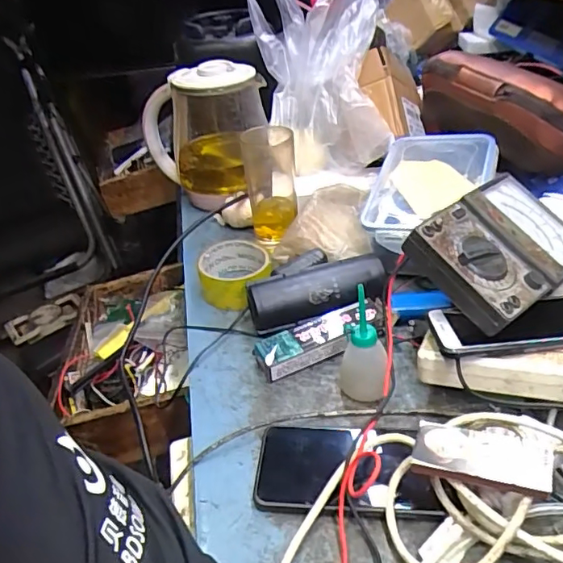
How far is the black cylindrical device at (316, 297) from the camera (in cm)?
58.2
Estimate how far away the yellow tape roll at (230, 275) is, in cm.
63.3
